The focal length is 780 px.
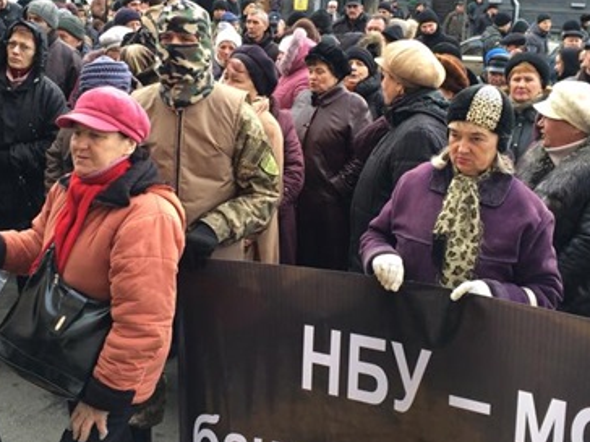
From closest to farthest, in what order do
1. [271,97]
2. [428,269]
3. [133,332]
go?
[133,332] < [428,269] < [271,97]

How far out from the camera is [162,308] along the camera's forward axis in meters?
2.33

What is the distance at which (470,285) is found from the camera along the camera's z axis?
7.92 ft

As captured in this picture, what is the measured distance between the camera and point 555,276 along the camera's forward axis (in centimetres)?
268

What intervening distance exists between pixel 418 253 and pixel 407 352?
14.5 inches

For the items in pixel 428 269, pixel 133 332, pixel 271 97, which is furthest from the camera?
pixel 271 97

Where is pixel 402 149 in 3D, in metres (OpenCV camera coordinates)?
(0.49, -0.32, 3.51)

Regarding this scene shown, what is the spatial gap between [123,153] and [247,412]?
1.07 meters

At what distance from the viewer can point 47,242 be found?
253 centimetres

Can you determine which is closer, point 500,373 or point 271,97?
point 500,373

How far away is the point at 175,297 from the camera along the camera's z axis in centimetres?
266

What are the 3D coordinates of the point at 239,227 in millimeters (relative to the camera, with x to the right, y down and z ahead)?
(-211, 23, 2918)

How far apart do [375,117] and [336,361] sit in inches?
122

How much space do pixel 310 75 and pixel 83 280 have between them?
2.67m

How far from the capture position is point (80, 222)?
7.85ft

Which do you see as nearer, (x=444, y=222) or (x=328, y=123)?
(x=444, y=222)

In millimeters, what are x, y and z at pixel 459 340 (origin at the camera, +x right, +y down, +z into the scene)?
(515, 373, 2489)

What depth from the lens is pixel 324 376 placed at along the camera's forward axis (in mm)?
2703

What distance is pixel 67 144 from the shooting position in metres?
3.84

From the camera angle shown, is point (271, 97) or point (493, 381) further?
point (271, 97)

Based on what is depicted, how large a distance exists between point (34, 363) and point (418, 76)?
2.15 m

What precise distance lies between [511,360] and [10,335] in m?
1.55

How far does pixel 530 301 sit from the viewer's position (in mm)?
2573
